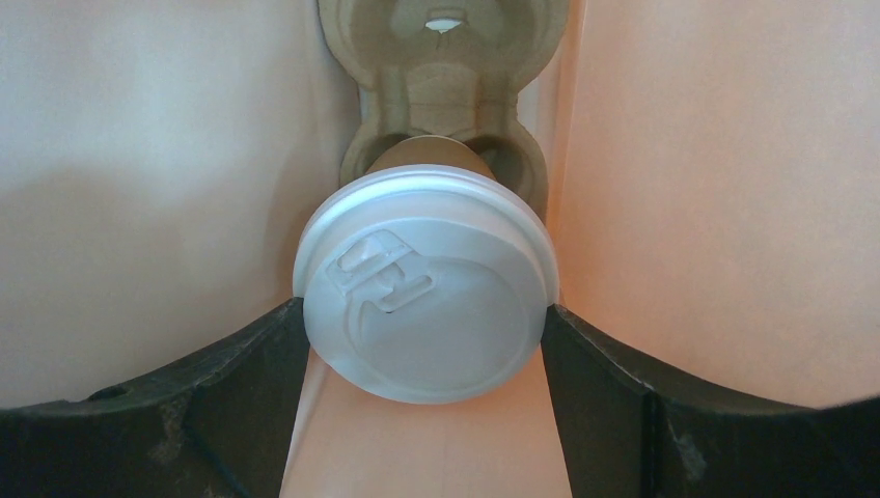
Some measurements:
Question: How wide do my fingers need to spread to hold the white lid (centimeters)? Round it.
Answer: 8cm

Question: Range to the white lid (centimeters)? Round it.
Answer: 14cm

